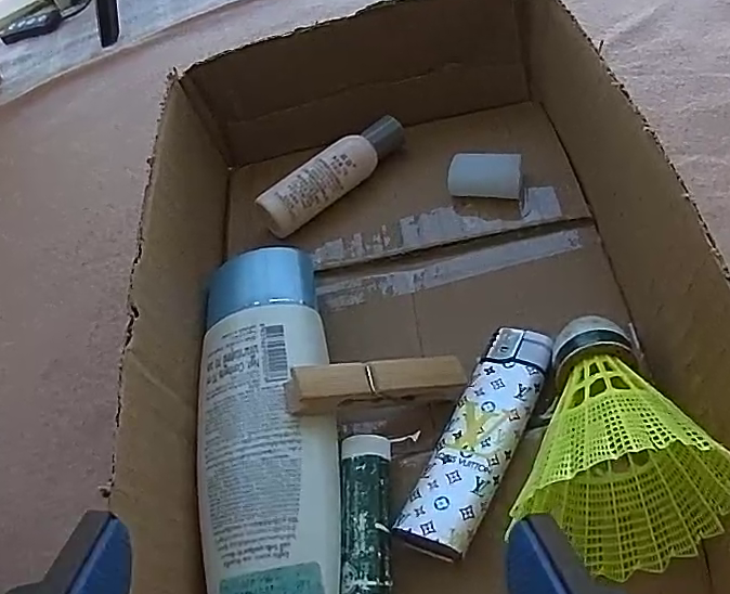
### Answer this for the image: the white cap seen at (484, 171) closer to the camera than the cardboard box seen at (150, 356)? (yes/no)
no

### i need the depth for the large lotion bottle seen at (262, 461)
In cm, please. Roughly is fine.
19 cm

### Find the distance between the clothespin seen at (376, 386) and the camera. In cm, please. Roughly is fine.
20 cm

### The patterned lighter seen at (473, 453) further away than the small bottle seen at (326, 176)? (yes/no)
no

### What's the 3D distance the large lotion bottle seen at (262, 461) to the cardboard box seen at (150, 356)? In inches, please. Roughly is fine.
2 in

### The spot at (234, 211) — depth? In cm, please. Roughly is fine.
30 cm

